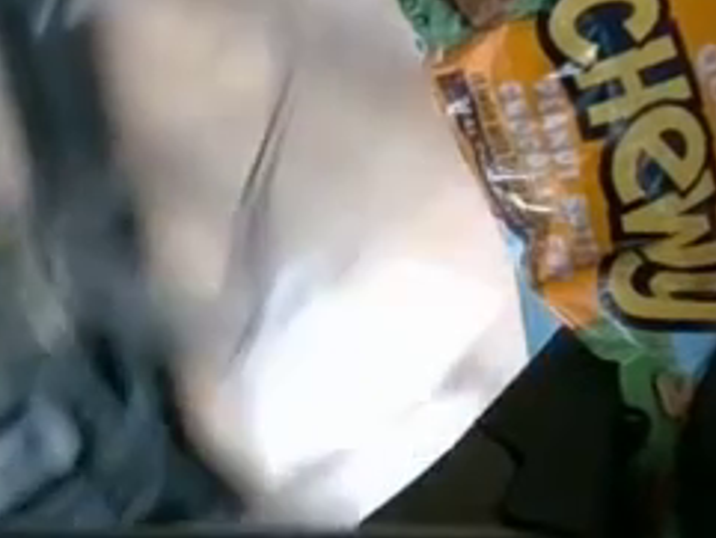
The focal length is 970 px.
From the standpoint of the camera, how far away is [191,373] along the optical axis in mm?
536

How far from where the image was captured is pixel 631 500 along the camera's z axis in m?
0.082

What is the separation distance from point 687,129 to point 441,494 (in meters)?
0.034

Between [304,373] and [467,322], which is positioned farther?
[304,373]

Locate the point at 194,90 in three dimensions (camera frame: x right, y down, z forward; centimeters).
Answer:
(-6.0, -6.8, 37.8)

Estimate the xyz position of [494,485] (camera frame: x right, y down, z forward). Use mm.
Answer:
(9, 15, 66)

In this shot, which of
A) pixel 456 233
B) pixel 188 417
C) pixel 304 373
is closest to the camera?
pixel 456 233

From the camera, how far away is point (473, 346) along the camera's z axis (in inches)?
12.69

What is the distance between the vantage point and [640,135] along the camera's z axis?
0.074m

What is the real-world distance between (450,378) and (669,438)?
26.5 cm

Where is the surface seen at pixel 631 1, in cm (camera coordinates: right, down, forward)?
(2.1, -2.1, 7.2)

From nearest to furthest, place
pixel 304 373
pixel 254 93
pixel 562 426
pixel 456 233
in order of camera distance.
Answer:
1. pixel 562 426
2. pixel 456 233
3. pixel 254 93
4. pixel 304 373

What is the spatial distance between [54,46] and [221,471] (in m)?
0.259

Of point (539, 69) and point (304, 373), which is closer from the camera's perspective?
point (539, 69)

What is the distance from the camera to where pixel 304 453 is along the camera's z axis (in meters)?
0.479

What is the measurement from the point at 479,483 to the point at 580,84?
0.104ft

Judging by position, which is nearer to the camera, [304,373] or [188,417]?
[304,373]

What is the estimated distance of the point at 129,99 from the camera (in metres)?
0.426

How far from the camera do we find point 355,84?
0.298 m

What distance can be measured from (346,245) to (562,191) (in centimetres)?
27.6

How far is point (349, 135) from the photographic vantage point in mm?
315

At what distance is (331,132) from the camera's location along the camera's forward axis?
0.321m

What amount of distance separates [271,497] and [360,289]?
22.0cm
